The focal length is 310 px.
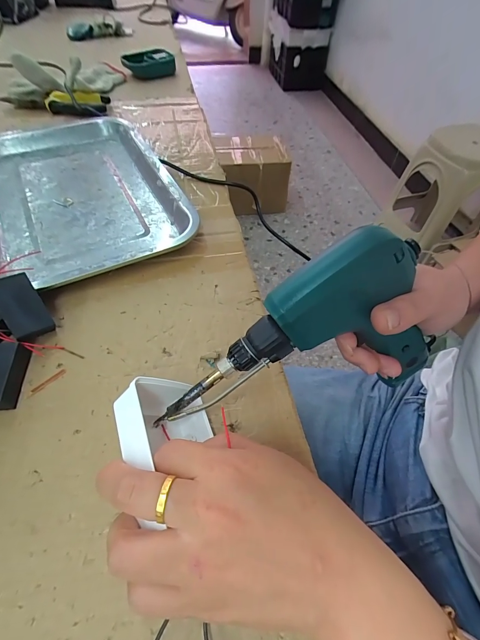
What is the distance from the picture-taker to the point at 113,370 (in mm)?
243

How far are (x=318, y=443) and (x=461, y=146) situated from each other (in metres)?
1.449

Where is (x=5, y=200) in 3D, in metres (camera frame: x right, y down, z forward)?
(-0.267, -0.134, 0.375)

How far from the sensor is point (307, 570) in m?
0.122

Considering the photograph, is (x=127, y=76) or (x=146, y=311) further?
(x=127, y=76)

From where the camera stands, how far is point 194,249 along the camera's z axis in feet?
1.082

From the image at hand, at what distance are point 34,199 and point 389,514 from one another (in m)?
0.520

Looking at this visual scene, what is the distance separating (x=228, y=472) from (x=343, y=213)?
191.3 cm

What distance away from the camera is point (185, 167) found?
0.428 metres

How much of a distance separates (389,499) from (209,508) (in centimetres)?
26.4

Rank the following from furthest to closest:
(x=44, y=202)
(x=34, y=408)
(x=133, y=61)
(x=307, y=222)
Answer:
1. (x=307, y=222)
2. (x=133, y=61)
3. (x=44, y=202)
4. (x=34, y=408)

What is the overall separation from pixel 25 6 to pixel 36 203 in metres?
0.875

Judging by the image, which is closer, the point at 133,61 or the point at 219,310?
the point at 219,310

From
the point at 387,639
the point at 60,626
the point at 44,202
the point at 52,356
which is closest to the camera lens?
the point at 387,639

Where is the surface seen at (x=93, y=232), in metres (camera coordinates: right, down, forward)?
(-0.153, -0.089, 0.339)

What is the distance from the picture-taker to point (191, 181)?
16.17 inches

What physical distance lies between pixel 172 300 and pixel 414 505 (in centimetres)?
28.5

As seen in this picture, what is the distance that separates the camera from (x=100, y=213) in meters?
0.361

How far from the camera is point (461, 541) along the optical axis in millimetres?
226

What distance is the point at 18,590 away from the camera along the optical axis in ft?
0.522

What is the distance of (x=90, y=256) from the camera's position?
1.047ft

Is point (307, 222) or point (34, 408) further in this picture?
point (307, 222)

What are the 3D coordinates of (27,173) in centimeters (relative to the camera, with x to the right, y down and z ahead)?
(-26.3, -17.9, 41.1)
